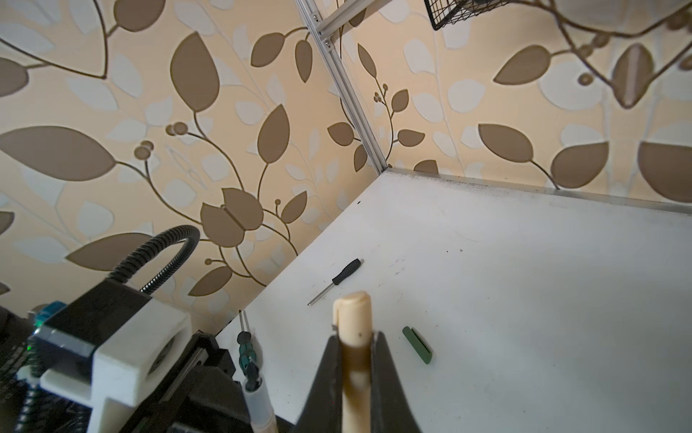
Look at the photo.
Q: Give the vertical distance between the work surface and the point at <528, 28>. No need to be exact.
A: About 26 cm.
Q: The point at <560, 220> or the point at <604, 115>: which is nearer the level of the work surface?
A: The point at <560, 220>.
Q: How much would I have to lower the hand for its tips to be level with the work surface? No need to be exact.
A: About 29 cm.
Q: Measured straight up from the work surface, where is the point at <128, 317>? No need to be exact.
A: About 33 cm.
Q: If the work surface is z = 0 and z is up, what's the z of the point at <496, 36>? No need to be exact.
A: About 26 cm.
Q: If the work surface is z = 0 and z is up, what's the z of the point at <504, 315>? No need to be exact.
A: About 0 cm.
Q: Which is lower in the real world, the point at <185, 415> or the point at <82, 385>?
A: The point at <185, 415>.
